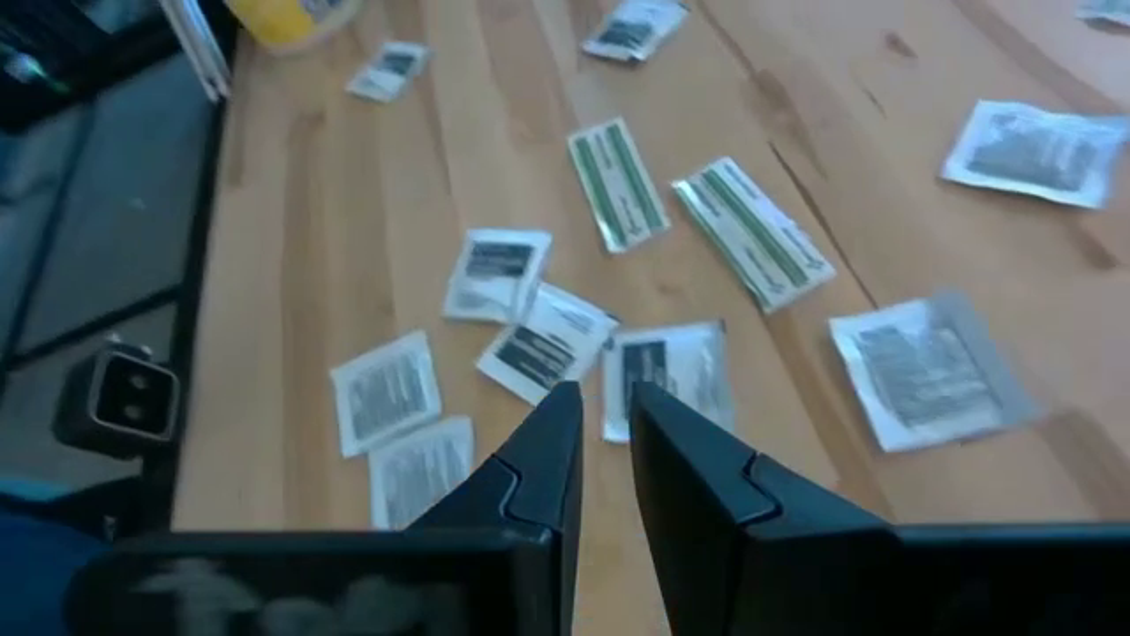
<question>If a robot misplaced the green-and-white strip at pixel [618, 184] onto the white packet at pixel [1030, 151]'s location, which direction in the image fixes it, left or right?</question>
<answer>Left</answer>
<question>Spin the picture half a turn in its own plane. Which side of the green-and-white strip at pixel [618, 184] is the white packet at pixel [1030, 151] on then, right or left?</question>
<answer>Left</answer>
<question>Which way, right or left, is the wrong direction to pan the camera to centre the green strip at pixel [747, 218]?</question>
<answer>Left</answer>
